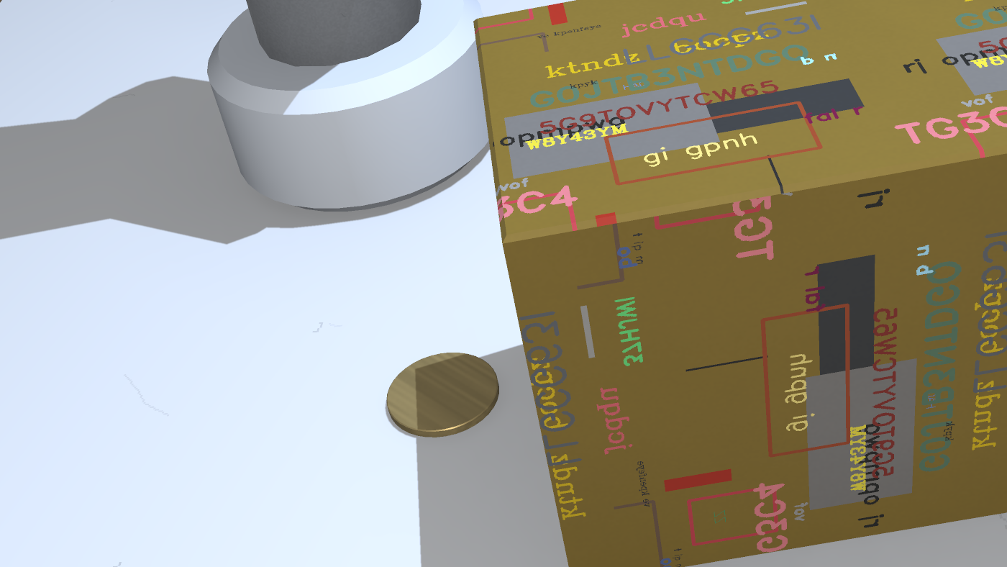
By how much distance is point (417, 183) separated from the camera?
33.1cm

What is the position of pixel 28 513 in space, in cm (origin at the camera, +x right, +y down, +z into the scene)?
(-9.5, 4.6, 27.2)

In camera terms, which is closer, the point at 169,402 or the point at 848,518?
the point at 848,518

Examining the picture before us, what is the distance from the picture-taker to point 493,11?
406 mm

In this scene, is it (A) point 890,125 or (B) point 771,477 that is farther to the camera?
(B) point 771,477

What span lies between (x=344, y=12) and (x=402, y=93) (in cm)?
2.3

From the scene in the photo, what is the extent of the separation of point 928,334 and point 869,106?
0.036 metres

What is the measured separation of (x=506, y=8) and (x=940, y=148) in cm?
23.5

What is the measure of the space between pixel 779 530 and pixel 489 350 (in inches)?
3.18

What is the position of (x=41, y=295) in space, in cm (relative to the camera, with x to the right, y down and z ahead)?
(-11.2, 0.3, 33.0)

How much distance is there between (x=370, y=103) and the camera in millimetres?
314

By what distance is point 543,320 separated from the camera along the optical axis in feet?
0.649

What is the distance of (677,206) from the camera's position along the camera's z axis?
0.188 metres

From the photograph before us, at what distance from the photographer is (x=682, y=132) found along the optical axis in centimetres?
20.1

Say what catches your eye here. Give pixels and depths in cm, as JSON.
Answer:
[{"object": "coin", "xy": [442, 394], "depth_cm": 27.6}]

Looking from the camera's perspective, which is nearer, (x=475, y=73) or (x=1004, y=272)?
(x=1004, y=272)

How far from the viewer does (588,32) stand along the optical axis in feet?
0.752

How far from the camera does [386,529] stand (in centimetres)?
25.3
